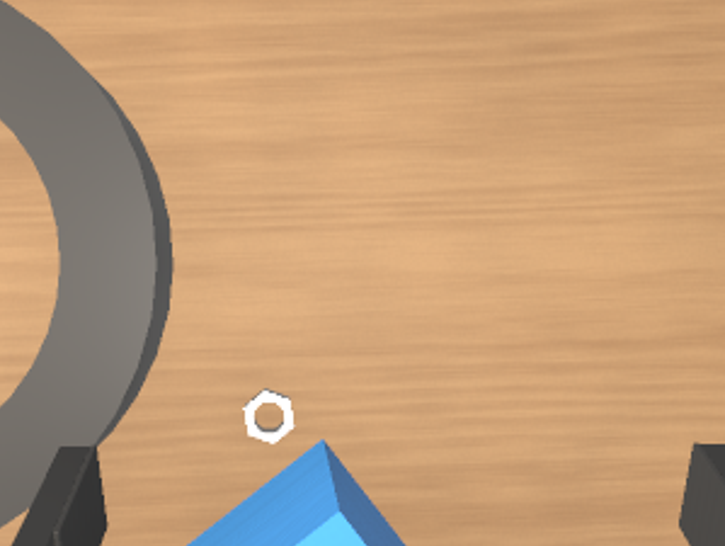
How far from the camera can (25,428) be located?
0.153 meters

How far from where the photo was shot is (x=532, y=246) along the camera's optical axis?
18.6cm

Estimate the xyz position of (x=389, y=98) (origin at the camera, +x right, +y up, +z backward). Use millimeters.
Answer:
(6, 38, -183)

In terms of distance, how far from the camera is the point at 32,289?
176 millimetres

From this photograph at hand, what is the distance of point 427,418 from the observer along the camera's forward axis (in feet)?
0.603

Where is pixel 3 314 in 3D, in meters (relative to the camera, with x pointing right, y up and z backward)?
(-0.076, -0.009, -0.175)

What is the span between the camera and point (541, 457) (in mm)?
186

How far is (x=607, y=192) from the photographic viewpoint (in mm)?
187

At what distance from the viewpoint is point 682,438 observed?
18.9 cm

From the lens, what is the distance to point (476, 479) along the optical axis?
0.185 metres

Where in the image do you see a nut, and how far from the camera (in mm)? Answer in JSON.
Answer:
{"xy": [260, 430], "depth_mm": 176}
